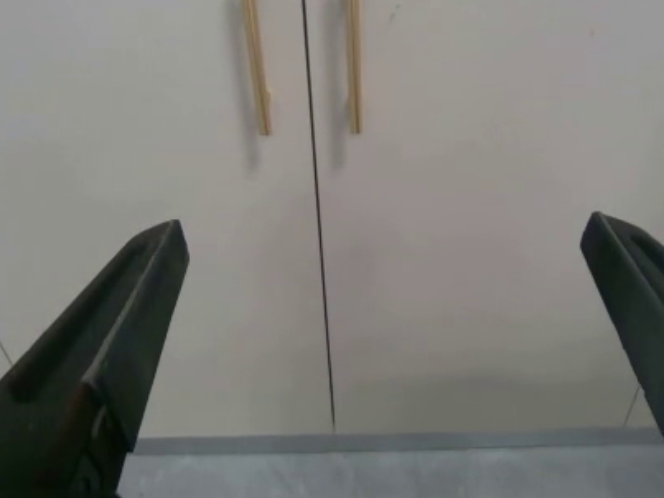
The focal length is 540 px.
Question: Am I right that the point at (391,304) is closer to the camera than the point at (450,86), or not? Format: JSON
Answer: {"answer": false}

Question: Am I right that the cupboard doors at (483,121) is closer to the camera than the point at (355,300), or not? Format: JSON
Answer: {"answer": true}

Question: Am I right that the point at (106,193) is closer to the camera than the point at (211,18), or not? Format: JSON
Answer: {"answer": false}

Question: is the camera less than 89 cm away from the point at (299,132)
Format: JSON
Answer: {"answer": true}

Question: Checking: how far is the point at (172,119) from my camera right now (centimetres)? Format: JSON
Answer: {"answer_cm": 47.0}

